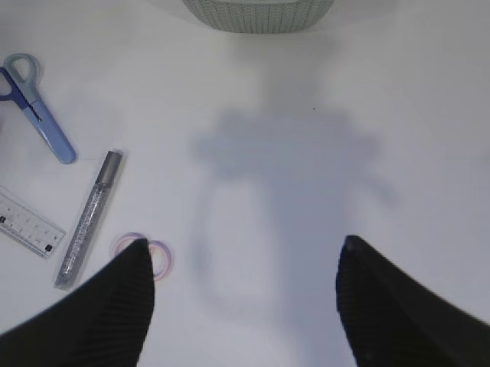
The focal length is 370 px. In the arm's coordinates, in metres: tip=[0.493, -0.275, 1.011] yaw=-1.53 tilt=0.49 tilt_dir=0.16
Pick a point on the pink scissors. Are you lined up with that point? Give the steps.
Pink scissors: at (167, 256)
Spot straight below the gripper: (253, 211)
Error right in the image ≈ -0.079 m
Error up in the image ≈ -0.040 m
Image right, in the arm's axes = (cos(yaw), sin(yaw)) = (cos(-1.53), sin(-1.53)) = (0.041, -0.999)
Image up, in the arm's axes = (-sin(yaw), cos(yaw)) = (0.999, 0.041)
Move = error right × image right + error up × image up = -0.079 × (0.041, -0.999) + (-0.040) × (0.999, 0.041) = (-0.043, 0.077) m
Goal = tip + move = (0.493, -0.275) + (-0.043, 0.077) = (0.450, -0.198) m
Distance to move = √((-0.043)² + 0.077²) = 0.088 m
Lined up (within 0.02 m)? 0.088 ≥ 0.02, so no
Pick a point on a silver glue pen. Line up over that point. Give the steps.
Silver glue pen: at (88, 222)
Spot straight below the gripper: (253, 211)
Error right in the image ≈ -0.148 m
Error up in the image ≈ -0.008 m
Image right, in the arm's axes = (cos(yaw), sin(yaw)) = (cos(-1.53), sin(-1.53)) = (0.041, -0.999)
Image up, in the arm's axes = (-sin(yaw), cos(yaw)) = (0.999, 0.041)
Move = error right × image right + error up × image up = -0.148 × (0.041, -0.999) + (-0.008) × (0.999, 0.041) = (-0.014, 0.148) m
Goal = tip + move = (0.493, -0.275) + (-0.014, 0.148) = (0.479, -0.127) m
Distance to move = √((-0.014)² + 0.148²) = 0.149 m
Lined up before moving (within 0.02 m)? 0.149 ≥ 0.02, so no
